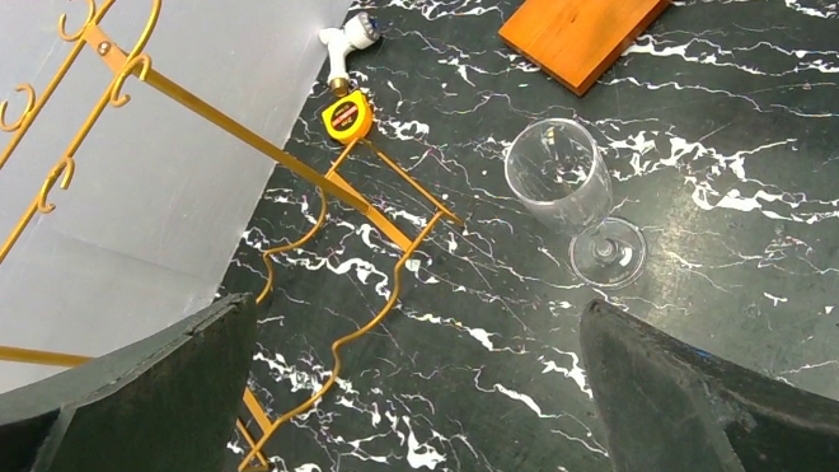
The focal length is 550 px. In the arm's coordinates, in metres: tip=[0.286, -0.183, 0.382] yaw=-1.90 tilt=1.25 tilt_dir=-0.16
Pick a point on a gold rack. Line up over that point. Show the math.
Gold rack: pixel (126, 64)
Spot straight below the gripper: (610, 390)
Error right in the image ≈ -0.204 m
Error up in the image ≈ 0.166 m
Image right, in the arm's axes = (cos(yaw), sin(yaw)) = (cos(-1.90), sin(-1.90)) = (-0.323, -0.946)
Image up, in the arm's axes = (-sin(yaw), cos(yaw)) = (0.946, -0.323)
Move = error right × image right + error up × image up = -0.204 × (-0.323, -0.946) + 0.166 × (0.946, -0.323) = (0.223, 0.139) m
Target = tip + move = (0.286, -0.183) + (0.223, 0.139) = (0.509, -0.044) m
Distance to move = √(0.223² + 0.139²) = 0.263 m
Lined up before moving (within 0.02 m)? 0.263 ≥ 0.02, so no
